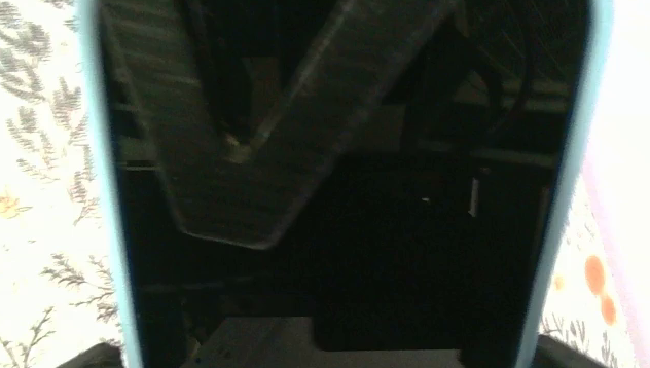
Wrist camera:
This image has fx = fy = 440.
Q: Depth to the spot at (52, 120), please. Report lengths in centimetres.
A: About 19.8 centimetres
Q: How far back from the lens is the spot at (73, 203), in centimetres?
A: About 19.6 centimetres
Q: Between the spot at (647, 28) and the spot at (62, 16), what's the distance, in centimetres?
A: About 45.2 centimetres
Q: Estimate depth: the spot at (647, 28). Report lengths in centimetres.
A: About 39.7 centimetres
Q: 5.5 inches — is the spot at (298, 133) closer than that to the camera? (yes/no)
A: Yes
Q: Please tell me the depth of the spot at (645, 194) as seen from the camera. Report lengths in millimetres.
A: About 423 millimetres
